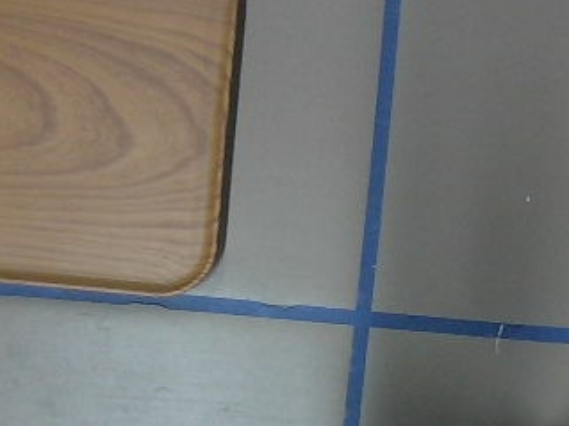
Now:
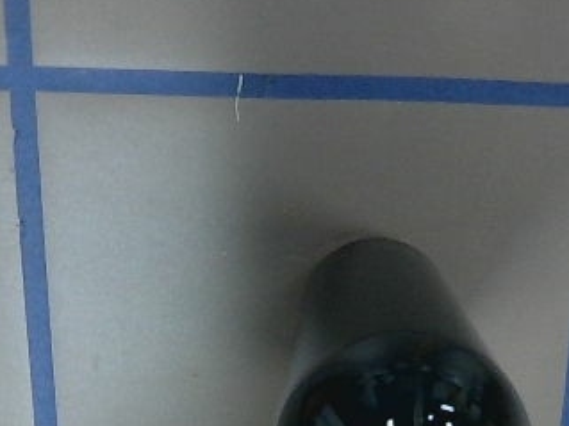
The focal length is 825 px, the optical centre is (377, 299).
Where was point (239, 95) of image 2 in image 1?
[499, 337]
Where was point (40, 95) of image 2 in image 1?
[372, 330]
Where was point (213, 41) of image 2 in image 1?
[485, 302]
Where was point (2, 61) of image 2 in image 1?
[352, 307]
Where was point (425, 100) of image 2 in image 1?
out of view
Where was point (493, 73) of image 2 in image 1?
out of view
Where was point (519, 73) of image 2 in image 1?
out of view
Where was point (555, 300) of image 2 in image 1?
out of view
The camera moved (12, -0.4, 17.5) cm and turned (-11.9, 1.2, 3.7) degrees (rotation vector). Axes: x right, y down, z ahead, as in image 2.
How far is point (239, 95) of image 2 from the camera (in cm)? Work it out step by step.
Match in image 1: (499, 337)
Lens distortion: small
With the camera's turn undone = (499, 337) rotated by (11.9, -1.2, -3.7) degrees = (479, 157)
Parallax in x = 479 − 239 = 240 px
Pixels from centre = 479 − 377 = 102 px
Depth = (focal length × move right − pixels from centre × move ahead) / parallax = (825 × 12 − 102 × 17.5) / 240 = (9900 − 1785) / 240 = 8115 / 240 = 33.8 cm
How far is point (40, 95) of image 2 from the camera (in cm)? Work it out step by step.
Match in image 1: (372, 330)
Lens distortion: small
With the camera's turn undone = (372, 330) rotated by (11.9, -1.2, -3.7) degrees = (351, 158)
Parallax in x = 351 − 40 = 311 px
Pixels from centre = 351 − 377 = -26 px
Depth = (focal length × move right − pixels from centre × move ahead) / parallax = (825 × 12 − (-26) × 17.5) / 311 = (9900 − (-455)) / 311 = 10355 / 311 = 33.3 cm
